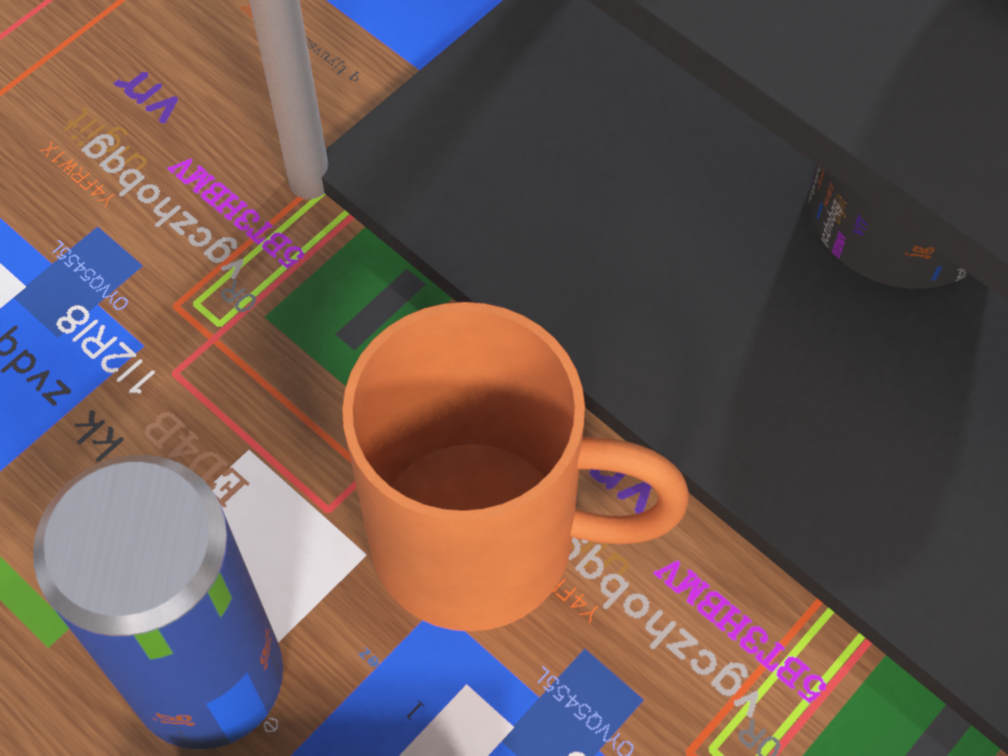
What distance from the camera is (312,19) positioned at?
0.686m

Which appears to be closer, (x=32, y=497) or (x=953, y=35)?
(x=953, y=35)

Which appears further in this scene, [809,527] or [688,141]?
[688,141]

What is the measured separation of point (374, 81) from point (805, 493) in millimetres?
253

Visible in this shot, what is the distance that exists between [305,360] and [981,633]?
0.266 m

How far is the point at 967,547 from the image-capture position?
0.563 metres

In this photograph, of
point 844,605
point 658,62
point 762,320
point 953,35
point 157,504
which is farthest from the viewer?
point 658,62

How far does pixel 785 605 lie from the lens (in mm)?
566

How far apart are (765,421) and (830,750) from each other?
12.0cm

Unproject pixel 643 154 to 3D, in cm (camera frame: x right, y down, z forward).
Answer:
(5.6, -9.0, 64.0)

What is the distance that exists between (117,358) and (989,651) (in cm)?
33.8

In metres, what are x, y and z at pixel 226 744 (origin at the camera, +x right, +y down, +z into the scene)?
(-0.094, 0.124, 0.539)

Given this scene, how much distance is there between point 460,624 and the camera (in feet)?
1.824

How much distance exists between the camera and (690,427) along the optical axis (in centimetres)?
58.5

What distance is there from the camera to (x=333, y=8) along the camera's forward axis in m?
0.689

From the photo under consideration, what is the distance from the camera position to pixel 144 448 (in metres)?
0.594

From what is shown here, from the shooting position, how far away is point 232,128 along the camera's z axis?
66.0 cm
